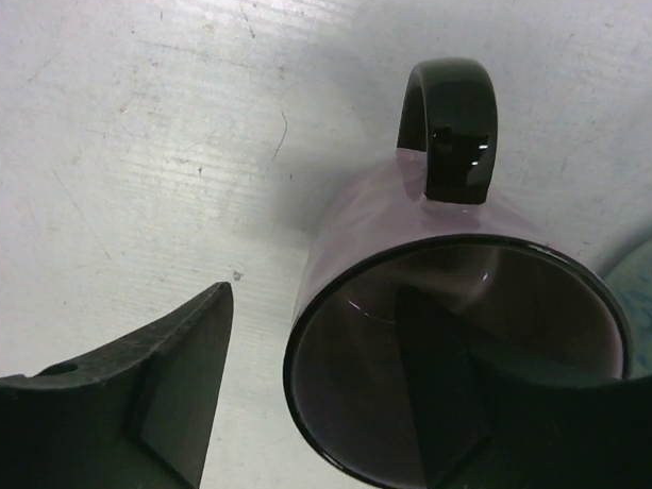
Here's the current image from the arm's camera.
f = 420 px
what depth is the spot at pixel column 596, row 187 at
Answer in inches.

6.7

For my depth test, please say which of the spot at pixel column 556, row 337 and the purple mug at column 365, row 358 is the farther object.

purple mug at column 365, row 358

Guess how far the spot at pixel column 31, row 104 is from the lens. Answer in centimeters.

16.6

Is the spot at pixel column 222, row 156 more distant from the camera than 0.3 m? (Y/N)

N

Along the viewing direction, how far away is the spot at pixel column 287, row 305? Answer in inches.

8.0

